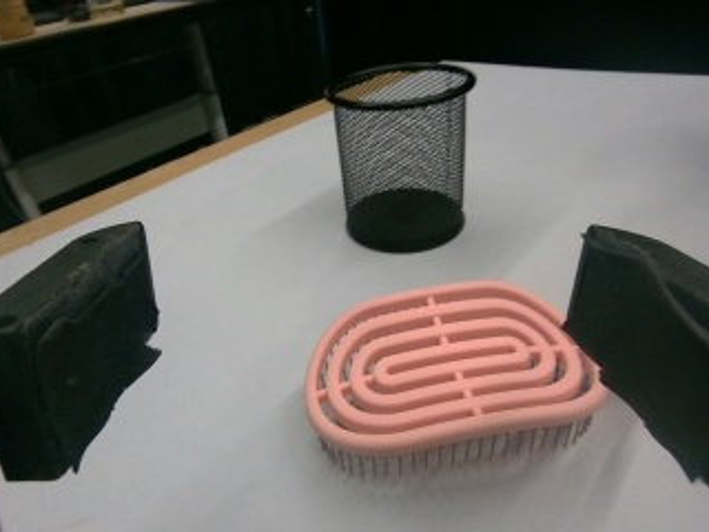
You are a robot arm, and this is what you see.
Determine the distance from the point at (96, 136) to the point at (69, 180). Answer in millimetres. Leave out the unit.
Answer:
181
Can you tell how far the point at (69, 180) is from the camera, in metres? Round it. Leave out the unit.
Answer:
1.56
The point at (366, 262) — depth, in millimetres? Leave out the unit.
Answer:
311
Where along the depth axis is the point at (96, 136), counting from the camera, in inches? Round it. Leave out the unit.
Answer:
63
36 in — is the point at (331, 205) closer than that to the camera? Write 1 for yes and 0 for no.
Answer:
1
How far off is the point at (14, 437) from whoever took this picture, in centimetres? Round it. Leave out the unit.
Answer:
6
